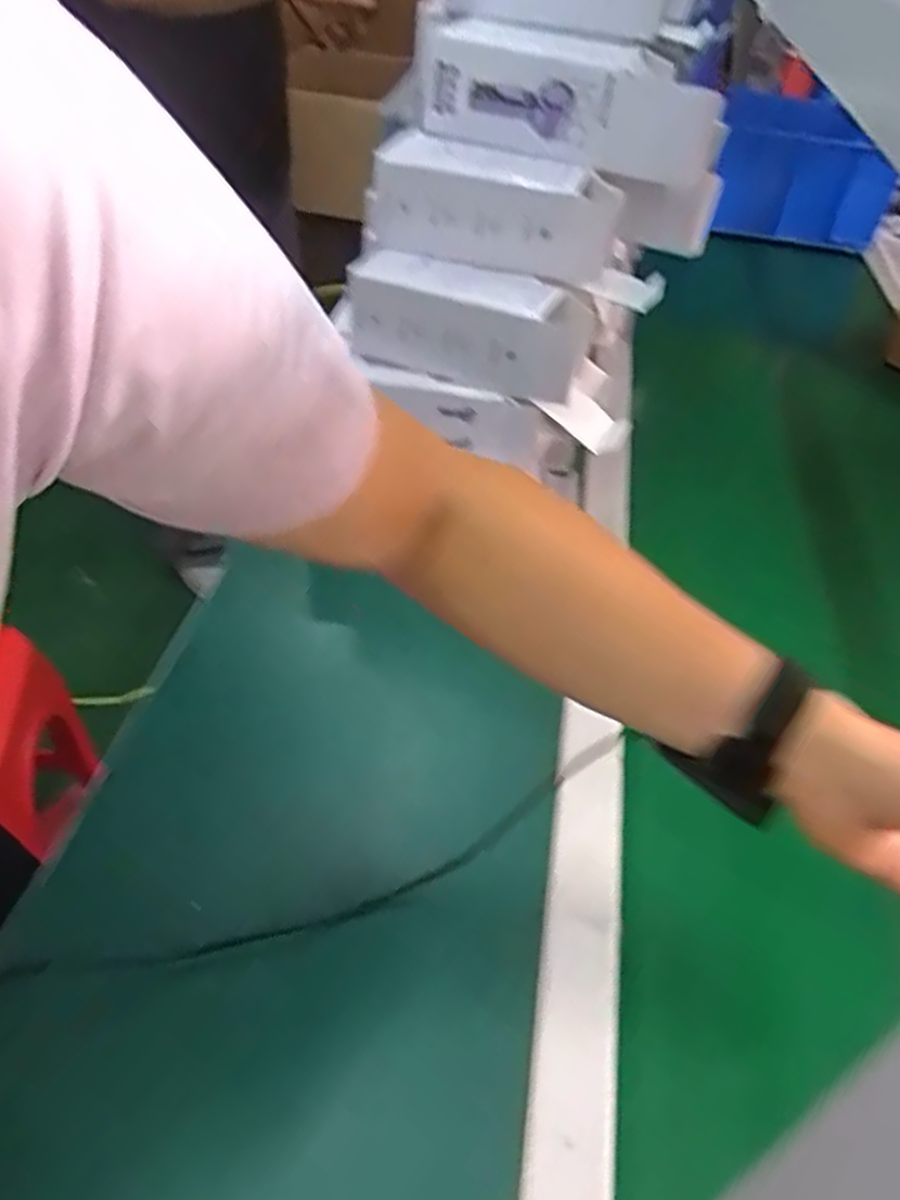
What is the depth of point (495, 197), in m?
0.663
